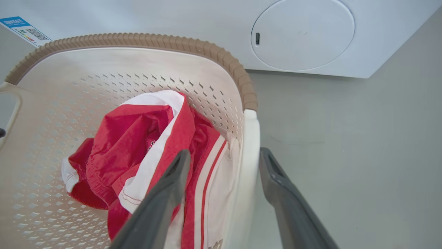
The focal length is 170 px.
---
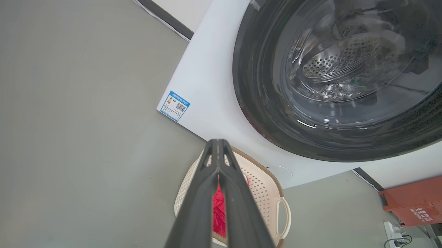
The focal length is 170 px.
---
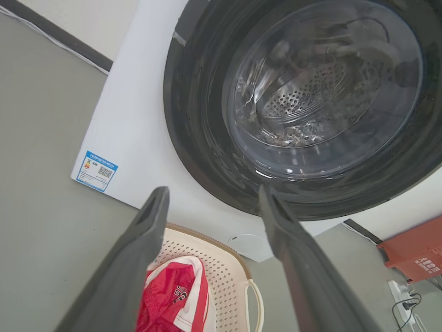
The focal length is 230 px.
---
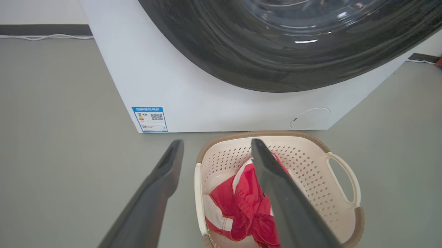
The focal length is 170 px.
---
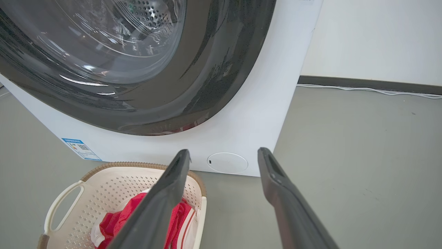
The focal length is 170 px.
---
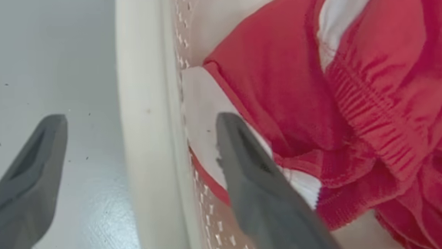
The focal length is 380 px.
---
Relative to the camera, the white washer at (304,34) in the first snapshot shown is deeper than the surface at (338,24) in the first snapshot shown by 1.0 in.
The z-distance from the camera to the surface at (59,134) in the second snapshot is 16.1 in.
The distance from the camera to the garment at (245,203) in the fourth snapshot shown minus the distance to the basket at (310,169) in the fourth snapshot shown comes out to -2.7 in.
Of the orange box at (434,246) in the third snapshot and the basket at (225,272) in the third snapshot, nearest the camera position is the basket.
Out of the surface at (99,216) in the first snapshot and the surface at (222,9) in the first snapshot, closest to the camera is the surface at (222,9) in the first snapshot.
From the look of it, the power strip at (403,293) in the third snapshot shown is 46.6 in from the camera.
